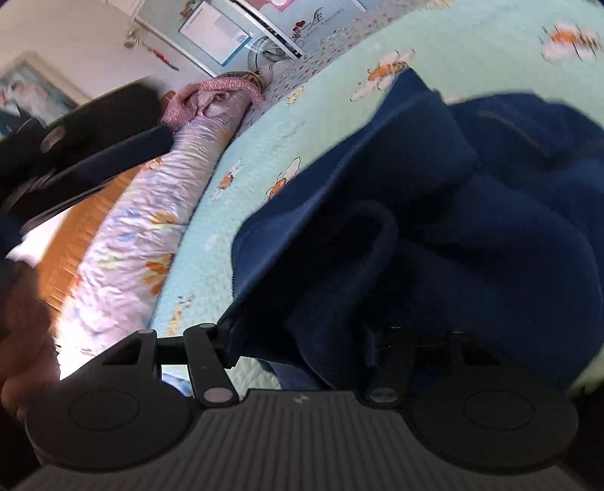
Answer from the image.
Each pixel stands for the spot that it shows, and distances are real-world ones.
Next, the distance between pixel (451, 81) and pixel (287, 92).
Looks like 848 millimetres.

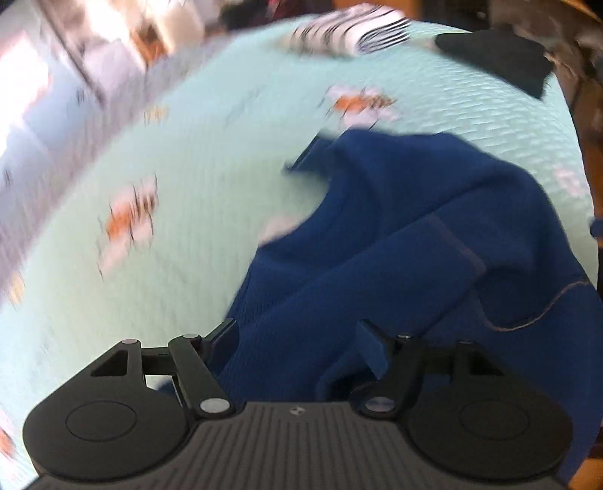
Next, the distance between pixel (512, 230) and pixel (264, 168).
Looks like 287 millimetres.

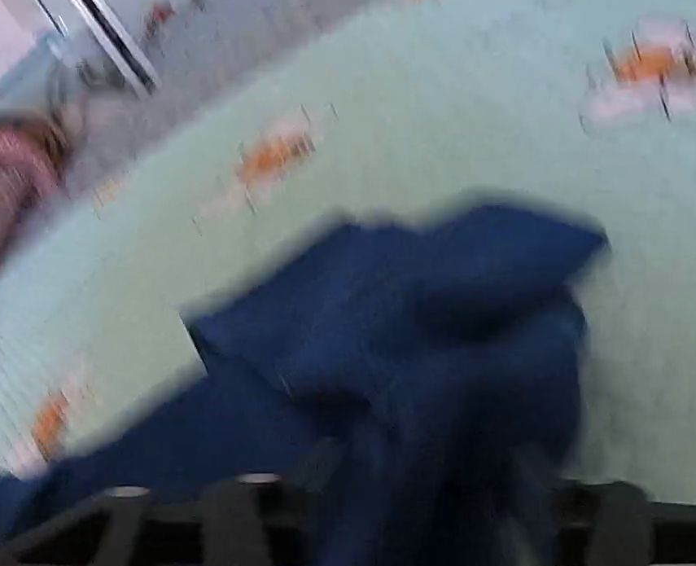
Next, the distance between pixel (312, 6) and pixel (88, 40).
Looks like 1520 millimetres.

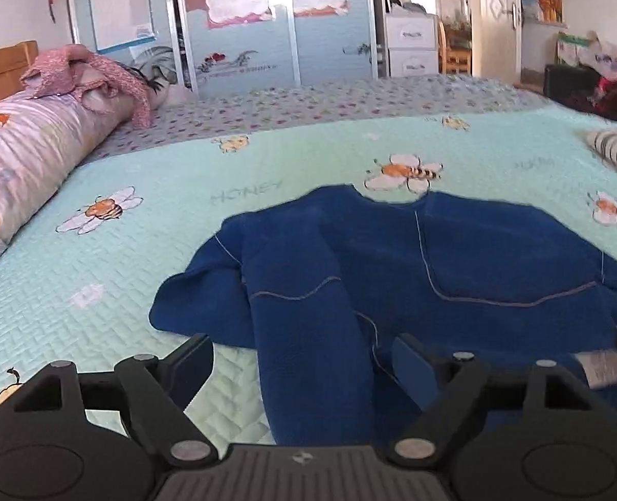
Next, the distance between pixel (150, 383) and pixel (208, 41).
Looks like 2521 millimetres.

